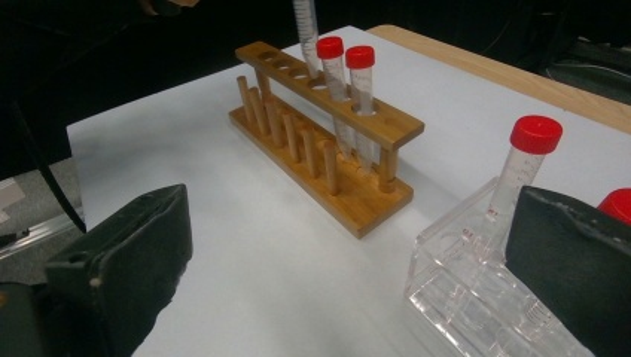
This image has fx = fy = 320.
If you measured from the camera, would the held tube at <305, 29> or the spot at <418, 30> be closer?
Answer:
The held tube at <305, 29>
Which has the lower depth value, the spot at <429, 43> or the spot at <253, 133>?
Answer:
The spot at <253, 133>
How far does the spot at <323, 81> lie from the point of view of this shot? No need to be exact.
Answer:
30 cm
What is the depth value of the spot at <456, 238>? No need to be exact.
Answer:
18 cm
